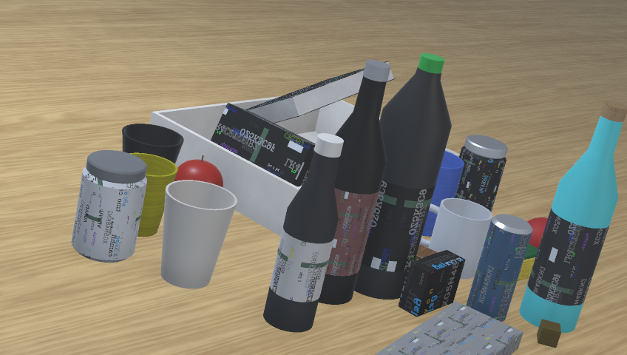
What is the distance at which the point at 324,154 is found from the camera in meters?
1.283

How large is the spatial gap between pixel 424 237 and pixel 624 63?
170.5 cm

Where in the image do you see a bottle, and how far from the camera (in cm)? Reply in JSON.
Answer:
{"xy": [305, 243], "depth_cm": 130.4}

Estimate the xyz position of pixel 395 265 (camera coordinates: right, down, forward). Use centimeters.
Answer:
(10.3, 11.0, 146.2)

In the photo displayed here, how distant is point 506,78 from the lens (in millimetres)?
2750

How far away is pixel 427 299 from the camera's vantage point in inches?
57.22

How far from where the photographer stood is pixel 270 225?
1.603 meters

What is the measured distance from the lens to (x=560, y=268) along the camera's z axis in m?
1.469

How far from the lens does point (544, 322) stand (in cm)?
146.2

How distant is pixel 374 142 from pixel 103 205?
330mm

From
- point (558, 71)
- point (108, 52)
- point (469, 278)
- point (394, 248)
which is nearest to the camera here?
point (394, 248)

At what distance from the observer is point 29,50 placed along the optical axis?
7.002 feet

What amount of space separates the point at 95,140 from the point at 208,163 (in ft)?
0.850

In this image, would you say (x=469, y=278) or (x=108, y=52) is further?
(x=108, y=52)

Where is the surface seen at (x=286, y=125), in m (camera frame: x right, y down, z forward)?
(-0.046, -0.089, 1.979)

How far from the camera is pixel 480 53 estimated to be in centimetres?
293.3

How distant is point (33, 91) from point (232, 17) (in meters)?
0.868

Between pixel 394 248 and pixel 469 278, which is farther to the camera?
pixel 469 278
